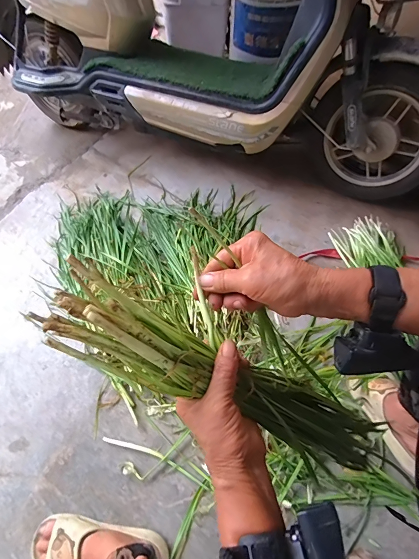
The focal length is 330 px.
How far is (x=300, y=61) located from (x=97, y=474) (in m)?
1.011

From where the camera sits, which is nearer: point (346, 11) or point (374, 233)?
point (346, 11)

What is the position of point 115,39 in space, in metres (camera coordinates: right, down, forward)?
(-0.265, -0.678, 0.932)

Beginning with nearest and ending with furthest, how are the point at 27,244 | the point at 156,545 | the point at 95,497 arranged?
1. the point at 156,545
2. the point at 95,497
3. the point at 27,244

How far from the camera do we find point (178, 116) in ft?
3.097

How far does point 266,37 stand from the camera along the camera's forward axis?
3.333 feet

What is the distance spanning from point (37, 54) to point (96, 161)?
0.366m

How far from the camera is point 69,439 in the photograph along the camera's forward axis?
0.727 metres

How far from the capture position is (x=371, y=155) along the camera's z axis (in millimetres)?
899

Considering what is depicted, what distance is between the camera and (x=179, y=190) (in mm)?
1105

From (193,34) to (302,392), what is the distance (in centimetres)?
128.9

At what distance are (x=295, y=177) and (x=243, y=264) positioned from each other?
2.874 feet

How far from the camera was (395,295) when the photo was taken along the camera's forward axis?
0.284 metres

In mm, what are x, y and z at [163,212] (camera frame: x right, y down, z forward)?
(-144, -209, 1026)

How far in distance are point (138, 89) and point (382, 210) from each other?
2.637 ft

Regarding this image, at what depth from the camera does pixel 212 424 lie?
301 mm

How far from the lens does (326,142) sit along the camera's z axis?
96.6cm

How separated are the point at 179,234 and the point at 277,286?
70.8cm

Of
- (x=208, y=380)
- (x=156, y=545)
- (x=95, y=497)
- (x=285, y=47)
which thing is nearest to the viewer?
(x=208, y=380)

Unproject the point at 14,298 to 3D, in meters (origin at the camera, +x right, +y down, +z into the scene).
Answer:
(-0.545, 0.054, 0.921)

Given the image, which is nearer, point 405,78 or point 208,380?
point 208,380

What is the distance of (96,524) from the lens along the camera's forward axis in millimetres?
623

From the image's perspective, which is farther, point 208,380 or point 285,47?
point 285,47
